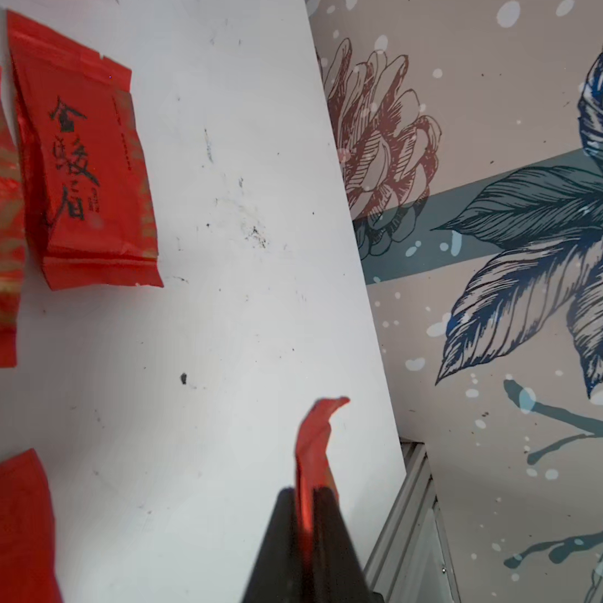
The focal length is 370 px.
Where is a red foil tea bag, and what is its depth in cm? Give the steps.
Location: (89, 216)
Opposite edges: (68, 39), (98, 283)
Span in pixels = √((98 − 68)² + (283 − 39)²) = 246 px
Physical span ≈ 10.4 cm
Depth = focal length × physical span / span in pixels = 370 × 10.4 / 246 = 15.6 cm
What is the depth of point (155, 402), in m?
0.18
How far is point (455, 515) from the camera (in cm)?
51.7
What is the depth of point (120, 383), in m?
0.17
